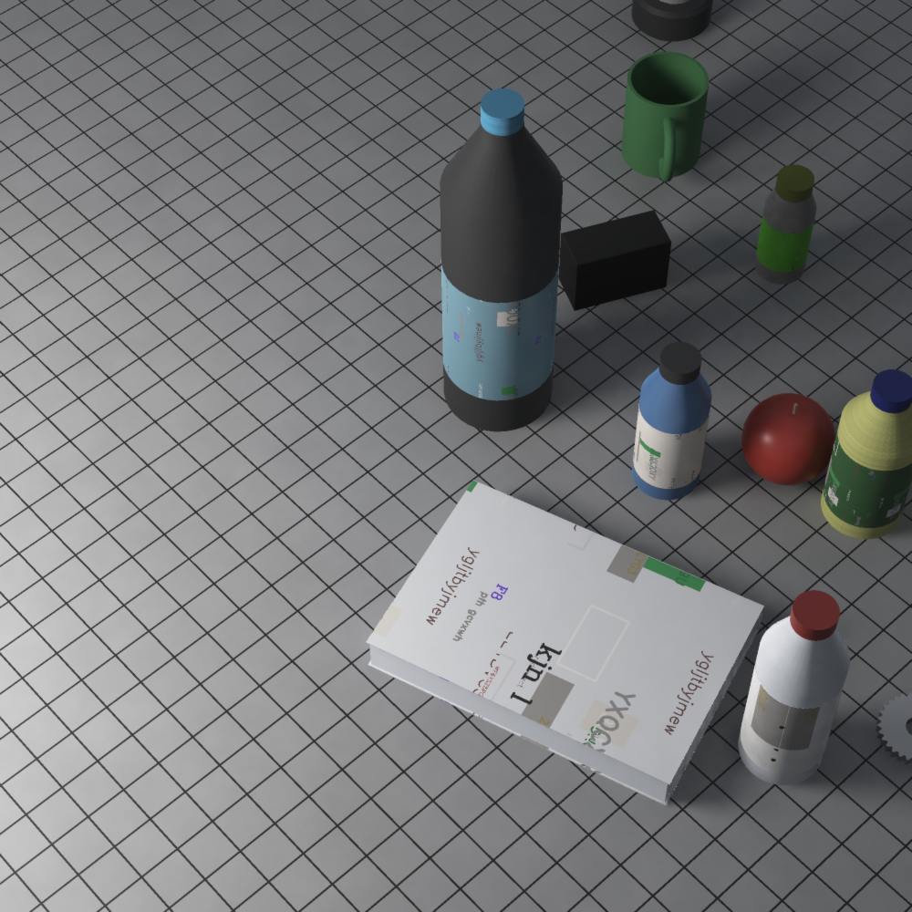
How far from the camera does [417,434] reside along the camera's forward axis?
156.4 centimetres

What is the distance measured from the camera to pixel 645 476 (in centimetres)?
151.2

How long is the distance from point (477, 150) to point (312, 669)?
393 millimetres

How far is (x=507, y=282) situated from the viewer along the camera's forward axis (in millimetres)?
1423

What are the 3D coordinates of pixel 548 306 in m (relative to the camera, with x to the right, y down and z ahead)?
(0.069, -0.112, 1.473)

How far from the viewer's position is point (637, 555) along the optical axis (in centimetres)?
145.4

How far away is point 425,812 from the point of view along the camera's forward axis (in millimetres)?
1366

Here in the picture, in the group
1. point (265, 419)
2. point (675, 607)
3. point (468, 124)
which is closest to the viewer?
point (675, 607)

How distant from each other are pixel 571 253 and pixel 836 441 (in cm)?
28.5

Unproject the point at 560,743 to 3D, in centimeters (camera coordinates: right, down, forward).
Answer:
(7.3, 20.2, 138.1)

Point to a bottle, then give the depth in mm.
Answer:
(872, 460), 1423 mm

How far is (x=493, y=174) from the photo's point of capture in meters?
1.362

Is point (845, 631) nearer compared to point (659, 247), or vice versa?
point (845, 631)

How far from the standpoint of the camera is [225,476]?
154.1cm

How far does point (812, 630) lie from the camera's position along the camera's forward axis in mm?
1242

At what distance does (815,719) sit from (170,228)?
28.67 inches

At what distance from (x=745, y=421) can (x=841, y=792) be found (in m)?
0.302

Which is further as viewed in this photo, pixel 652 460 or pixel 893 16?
pixel 893 16
